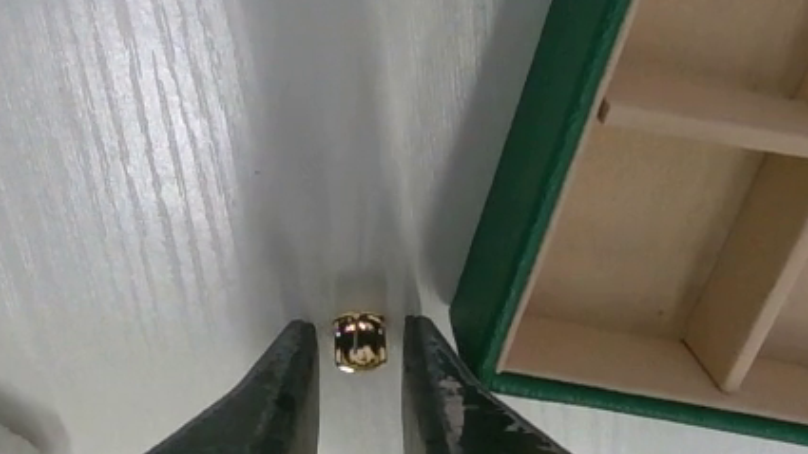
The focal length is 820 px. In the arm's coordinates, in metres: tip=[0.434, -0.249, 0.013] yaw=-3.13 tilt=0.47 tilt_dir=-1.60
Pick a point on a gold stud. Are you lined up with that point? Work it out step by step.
Gold stud: pixel (358, 327)
Going straight down, the gripper lands at: (358, 336)
Error right in the picture ≈ 0.000 m
Error up in the picture ≈ 0.003 m
Picture right, in the arm's axes = (cos(yaw), sin(yaw)) = (cos(-3.13), sin(-3.13)) = (-1.000, -0.012)
Picture up, in the arm's axes = (-sin(yaw), cos(yaw)) = (0.012, -1.000)
Move = error right · picture right + error up · picture up = 0.000 · (-1.000, -0.012) + 0.003 · (0.012, -1.000) = (0.000, -0.003) m
Target = tip + move = (0.434, -0.249) + (0.000, -0.003) = (0.434, -0.252) m
Length of the move = √(0.000² + (-0.003)²) = 0.003 m
Lined up (within 0.02 m)? 0.003 < 0.02, so yes
